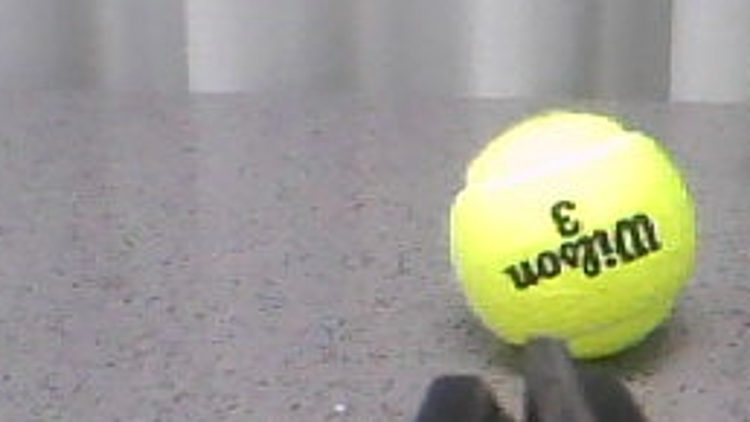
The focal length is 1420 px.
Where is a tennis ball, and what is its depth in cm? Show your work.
Position in the image: (568, 213)
Edge pixels: (451, 207), (693, 257)
Size in the image = √((693 - 451)² + (257 - 207)²) = 247 px
Actual size ≈ 6.7 cm
Distance from the camera = focal length · actual size / size in the image = 1420 · 6.7 / 247 = 38.5 cm
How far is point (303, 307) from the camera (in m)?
0.432
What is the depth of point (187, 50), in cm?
68.0
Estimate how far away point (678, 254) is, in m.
0.380
